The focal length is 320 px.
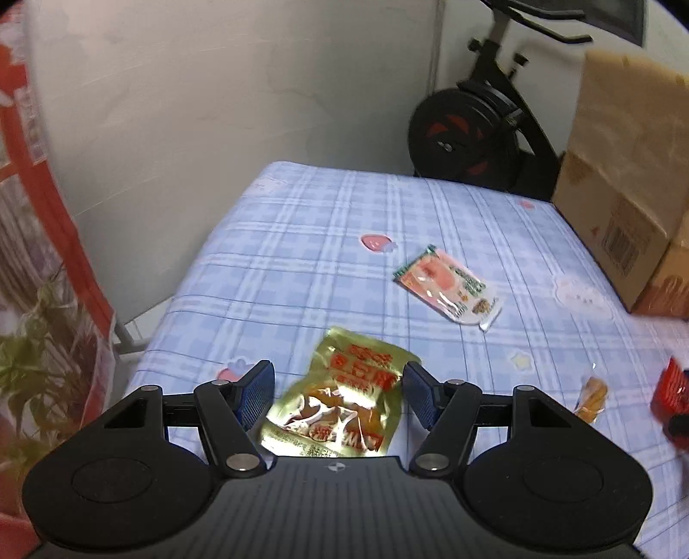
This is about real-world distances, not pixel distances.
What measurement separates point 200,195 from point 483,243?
29.87 inches

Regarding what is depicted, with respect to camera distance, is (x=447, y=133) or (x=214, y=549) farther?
(x=447, y=133)

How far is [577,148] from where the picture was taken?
0.252 m

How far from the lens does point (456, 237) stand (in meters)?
0.258

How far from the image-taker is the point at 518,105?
80.1cm

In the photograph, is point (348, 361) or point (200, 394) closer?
point (200, 394)

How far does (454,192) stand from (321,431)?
289mm

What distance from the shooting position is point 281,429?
0.445 feet

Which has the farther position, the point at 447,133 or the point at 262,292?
the point at 447,133

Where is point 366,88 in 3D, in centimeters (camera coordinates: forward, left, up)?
(96.7, -9.3, 70.9)

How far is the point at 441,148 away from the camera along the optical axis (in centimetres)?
108.0

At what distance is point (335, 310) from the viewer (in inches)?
7.59

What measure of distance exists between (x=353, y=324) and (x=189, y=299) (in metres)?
0.107

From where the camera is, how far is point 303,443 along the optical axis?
0.131 meters

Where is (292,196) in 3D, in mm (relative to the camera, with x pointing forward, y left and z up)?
(304, 46, 92)

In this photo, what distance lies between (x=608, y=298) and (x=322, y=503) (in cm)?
28.4

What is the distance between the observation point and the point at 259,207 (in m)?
0.289

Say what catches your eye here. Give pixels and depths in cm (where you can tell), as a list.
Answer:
- large cardboard box (624, 184)
- exercise bike (478, 125): 91.4 cm
- gold snack packet (339, 400): 14.6 cm
